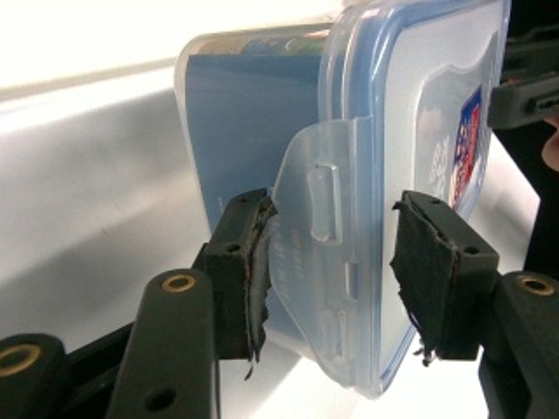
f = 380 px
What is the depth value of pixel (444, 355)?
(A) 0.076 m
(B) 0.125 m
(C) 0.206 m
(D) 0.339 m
(A)
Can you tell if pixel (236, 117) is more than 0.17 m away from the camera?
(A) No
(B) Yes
(A)
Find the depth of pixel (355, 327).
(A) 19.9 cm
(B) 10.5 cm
(B)
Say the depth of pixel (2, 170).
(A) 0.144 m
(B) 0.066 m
(A)
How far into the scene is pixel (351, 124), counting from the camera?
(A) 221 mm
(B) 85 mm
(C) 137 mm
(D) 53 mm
(B)
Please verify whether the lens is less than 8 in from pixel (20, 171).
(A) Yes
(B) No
(A)
